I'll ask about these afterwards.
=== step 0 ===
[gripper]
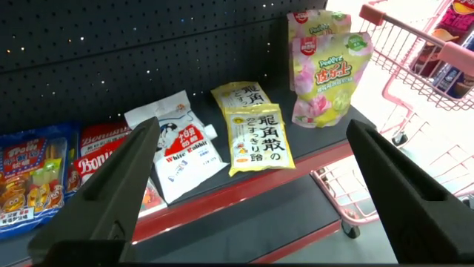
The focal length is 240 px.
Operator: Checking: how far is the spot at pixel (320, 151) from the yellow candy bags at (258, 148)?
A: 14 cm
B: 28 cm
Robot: A
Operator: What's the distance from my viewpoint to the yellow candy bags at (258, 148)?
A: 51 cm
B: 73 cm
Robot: A
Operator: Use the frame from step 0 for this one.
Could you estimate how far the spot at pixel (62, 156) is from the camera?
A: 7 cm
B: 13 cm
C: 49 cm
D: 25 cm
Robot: C
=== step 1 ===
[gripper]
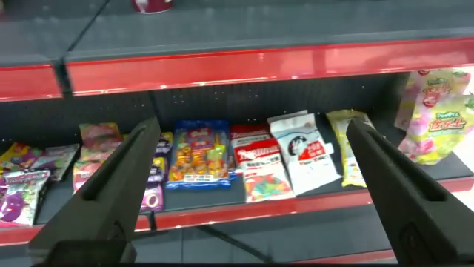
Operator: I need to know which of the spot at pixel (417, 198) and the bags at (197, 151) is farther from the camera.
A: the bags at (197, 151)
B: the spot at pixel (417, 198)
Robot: A
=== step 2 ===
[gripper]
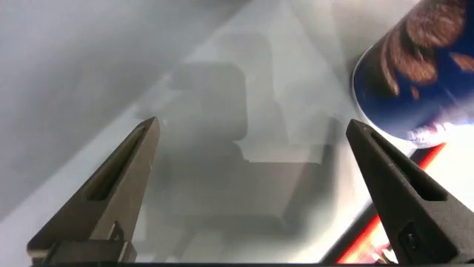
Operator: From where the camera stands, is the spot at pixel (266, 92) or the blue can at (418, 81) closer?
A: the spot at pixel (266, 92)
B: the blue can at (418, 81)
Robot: B
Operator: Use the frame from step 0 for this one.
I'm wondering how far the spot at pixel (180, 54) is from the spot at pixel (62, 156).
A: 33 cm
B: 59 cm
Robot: A
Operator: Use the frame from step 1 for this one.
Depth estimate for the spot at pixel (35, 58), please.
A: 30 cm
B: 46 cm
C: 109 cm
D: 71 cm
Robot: A
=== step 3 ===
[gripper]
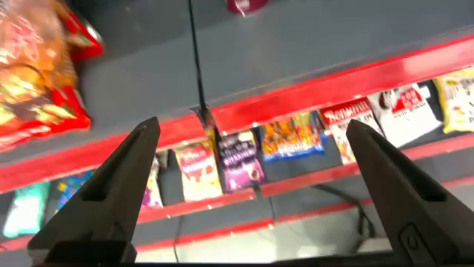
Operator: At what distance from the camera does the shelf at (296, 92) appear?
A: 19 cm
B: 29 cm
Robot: B
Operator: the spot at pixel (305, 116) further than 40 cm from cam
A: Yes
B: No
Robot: A
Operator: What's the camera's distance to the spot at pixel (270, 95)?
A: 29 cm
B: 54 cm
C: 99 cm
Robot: A
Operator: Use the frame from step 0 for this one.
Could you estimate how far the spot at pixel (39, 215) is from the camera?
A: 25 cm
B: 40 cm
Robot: B
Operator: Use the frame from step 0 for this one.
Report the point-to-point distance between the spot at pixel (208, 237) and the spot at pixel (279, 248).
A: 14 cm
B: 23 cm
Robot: B
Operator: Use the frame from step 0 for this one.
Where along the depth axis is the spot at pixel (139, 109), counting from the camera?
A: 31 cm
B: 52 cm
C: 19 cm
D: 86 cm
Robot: B
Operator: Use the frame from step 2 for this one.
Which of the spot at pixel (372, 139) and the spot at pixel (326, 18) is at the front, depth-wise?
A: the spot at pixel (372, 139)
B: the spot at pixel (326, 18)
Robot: A
